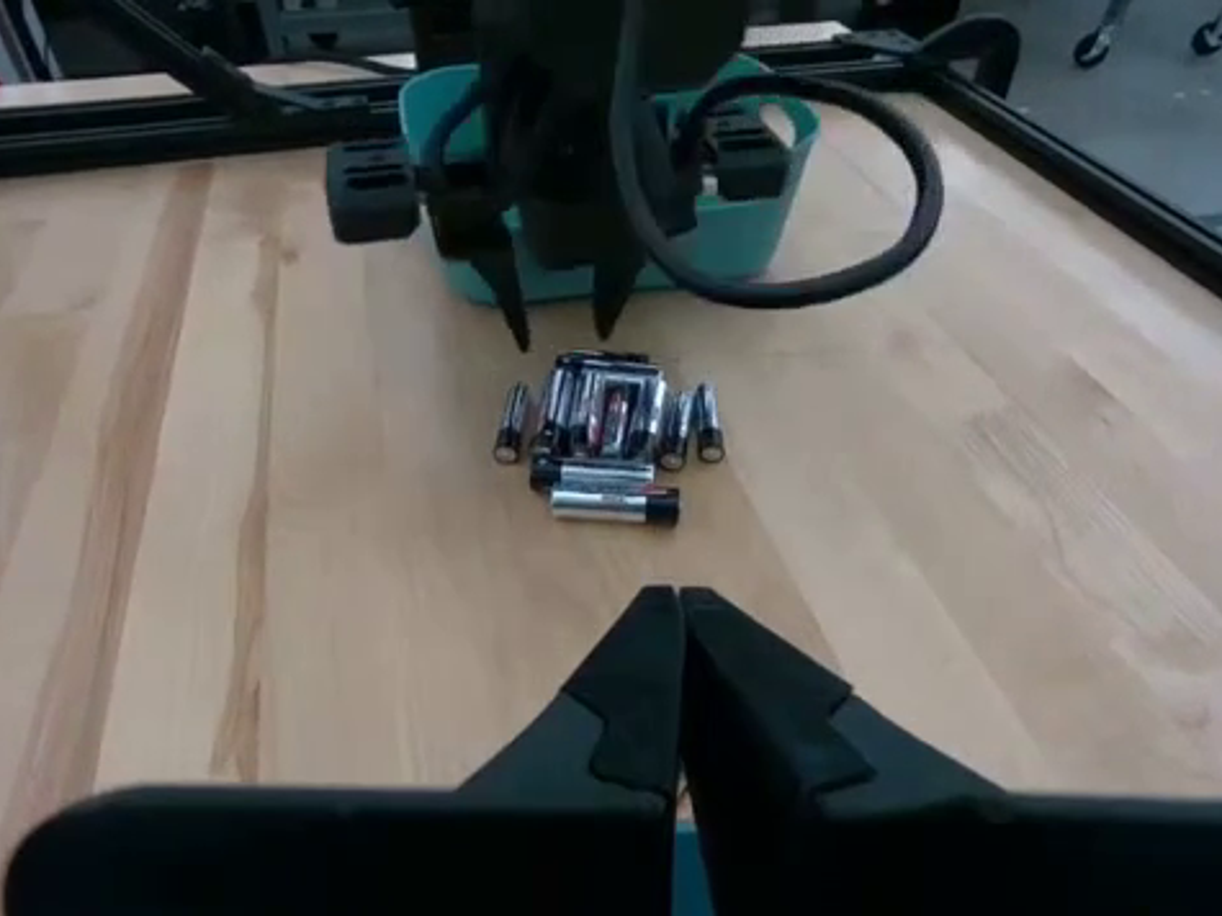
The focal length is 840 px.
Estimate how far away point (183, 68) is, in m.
0.527
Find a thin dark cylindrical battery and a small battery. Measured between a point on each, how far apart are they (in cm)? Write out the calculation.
Thin dark cylindrical battery: pixel (711, 436), depth: about 34.7 cm
Small battery: pixel (590, 503), depth: about 32.0 cm
Difference across the image: about 5.7 cm
Depth difference = 34.7 - 32.0 = 2.7 cm
Straight-line distance = sqrt(difference across the image^2 + depth difference^2) = sqrt(5.7^2 + 2.7^2) = 6.3 cm
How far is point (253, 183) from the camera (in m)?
0.536
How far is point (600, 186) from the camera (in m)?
0.281
